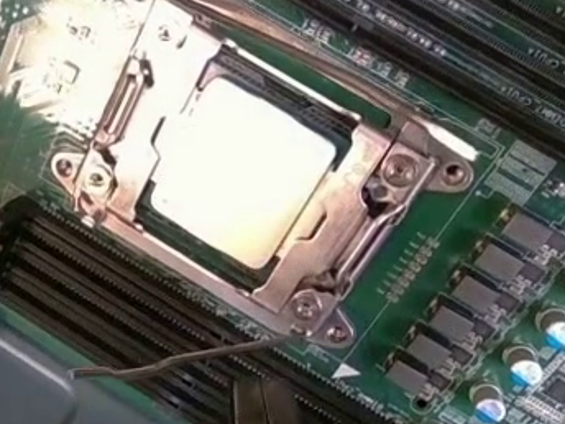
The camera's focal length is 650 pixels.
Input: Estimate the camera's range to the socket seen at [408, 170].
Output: Approximately 6.6 inches.
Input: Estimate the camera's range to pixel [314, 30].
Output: Approximately 6.5 inches.
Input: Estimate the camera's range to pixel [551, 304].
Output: Approximately 7.0 inches.
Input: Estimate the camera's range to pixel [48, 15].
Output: Approximately 6.9 inches.
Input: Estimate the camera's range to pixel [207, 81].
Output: Approximately 6.7 inches.
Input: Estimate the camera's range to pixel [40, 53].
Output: Approximately 7.1 inches.
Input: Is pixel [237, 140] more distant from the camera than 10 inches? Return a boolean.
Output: False
